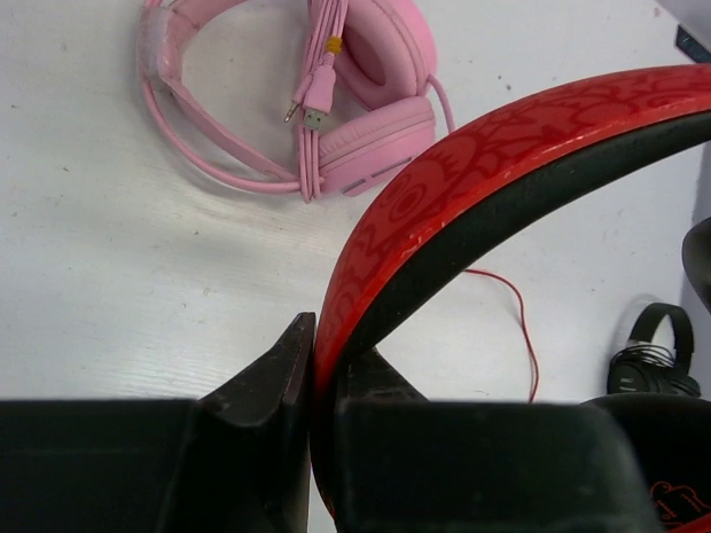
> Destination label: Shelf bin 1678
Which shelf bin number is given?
1678
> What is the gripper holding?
Red and black headphones
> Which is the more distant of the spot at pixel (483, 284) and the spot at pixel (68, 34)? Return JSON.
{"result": "spot at pixel (483, 284)"}
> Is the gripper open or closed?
Closed on an object
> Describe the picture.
A black gripper holds red and black headphones above a scuffed white surface, with pink headphones and black headphones lying on it.
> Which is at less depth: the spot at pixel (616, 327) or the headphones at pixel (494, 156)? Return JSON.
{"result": "headphones at pixel (494, 156)"}
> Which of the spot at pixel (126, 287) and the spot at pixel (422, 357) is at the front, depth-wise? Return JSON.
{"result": "spot at pixel (126, 287)"}
